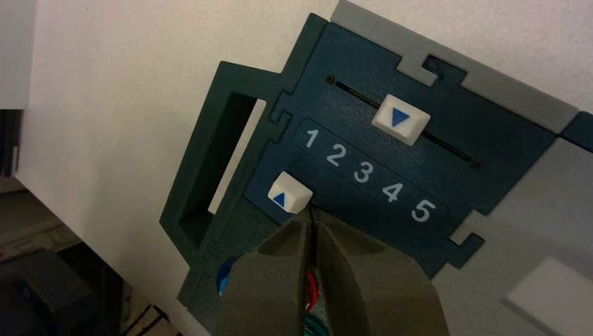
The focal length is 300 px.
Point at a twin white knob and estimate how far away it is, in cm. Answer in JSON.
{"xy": [400, 117], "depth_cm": 11.0}
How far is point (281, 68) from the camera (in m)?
0.24
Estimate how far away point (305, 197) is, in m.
0.14
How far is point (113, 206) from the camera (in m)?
0.36
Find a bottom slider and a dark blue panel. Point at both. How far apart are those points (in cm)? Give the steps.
Bottom slider: at (288, 194), depth ~ 13.9 cm
Dark blue panel: at (447, 119), depth ~ 11.7 cm
Gap across the image ~ 7.0 cm
Depth gap = 13.9 - 11.7 = 2.2 cm
Total distance = sqrt(gap across the image**2 + depth gap**2) = sqrt(7.0**2 + 2.2**2) = 7.3 cm
